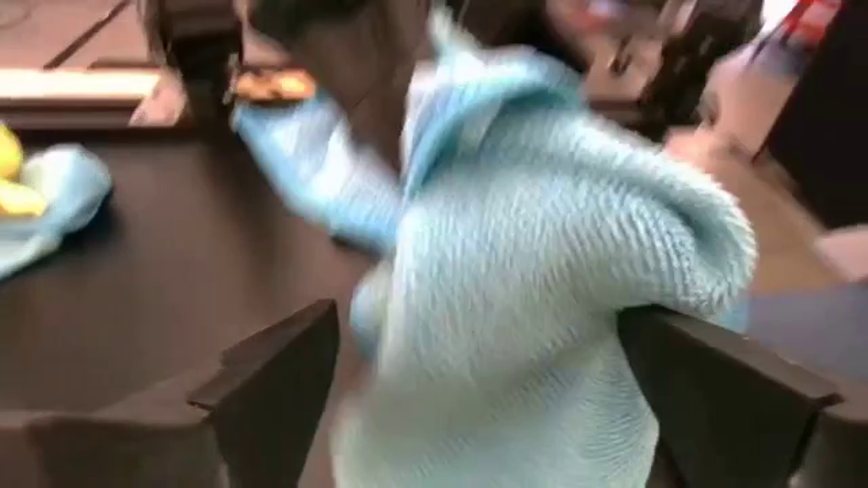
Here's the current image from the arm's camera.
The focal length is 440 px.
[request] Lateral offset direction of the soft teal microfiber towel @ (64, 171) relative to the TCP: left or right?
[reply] Left, no doubt.
